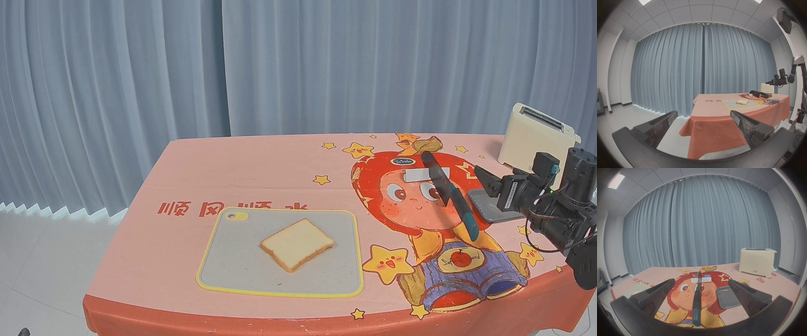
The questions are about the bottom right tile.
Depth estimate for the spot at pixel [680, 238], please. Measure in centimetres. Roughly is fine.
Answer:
101 cm or so.
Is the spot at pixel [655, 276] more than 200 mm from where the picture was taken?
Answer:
yes
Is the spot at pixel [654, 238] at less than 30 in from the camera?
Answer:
no
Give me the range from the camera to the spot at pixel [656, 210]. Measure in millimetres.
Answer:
Around 928 mm.
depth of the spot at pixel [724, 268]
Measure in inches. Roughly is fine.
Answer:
The spot at pixel [724, 268] sits about 18 in away.
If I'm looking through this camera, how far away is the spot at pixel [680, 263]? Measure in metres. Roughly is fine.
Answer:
1.08 m, roughly.
